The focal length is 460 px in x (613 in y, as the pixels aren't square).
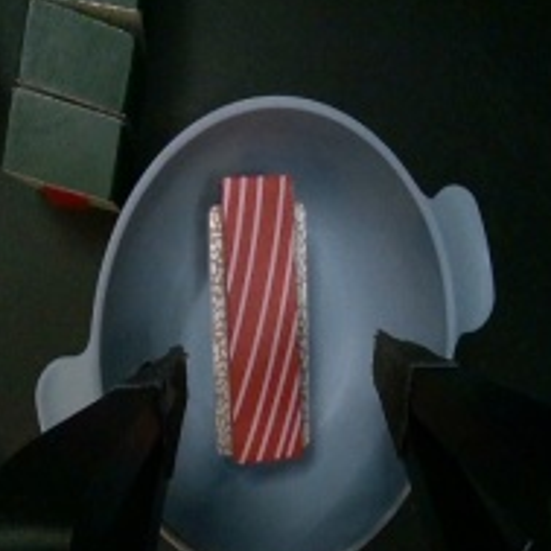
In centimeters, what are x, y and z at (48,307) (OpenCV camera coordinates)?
(-9.2, 1.0, 18.0)

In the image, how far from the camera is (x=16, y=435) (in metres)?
0.177

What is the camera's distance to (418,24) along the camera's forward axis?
212 mm

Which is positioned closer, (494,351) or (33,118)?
(33,118)

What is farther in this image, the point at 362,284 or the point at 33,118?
the point at 362,284

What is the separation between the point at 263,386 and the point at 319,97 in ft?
0.316

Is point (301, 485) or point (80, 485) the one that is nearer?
point (80, 485)

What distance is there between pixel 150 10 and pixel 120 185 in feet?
0.192

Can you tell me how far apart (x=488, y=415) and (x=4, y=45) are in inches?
7.66

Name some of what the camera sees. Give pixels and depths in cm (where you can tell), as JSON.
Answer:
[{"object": "salmon sushi", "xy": [258, 325], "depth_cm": 17.8}, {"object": "light blue-grey bowl", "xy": [438, 258]}]

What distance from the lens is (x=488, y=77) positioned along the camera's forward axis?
0.715 feet

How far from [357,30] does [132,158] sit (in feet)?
0.349

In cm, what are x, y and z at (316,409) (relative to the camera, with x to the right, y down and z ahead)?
(1.7, 4.3, 19.4)

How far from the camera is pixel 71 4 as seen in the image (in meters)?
0.148

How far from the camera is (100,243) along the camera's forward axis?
0.608 ft

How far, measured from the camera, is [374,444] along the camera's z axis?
0.180 m

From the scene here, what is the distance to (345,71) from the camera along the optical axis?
0.205 metres

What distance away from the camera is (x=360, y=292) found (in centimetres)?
19.3
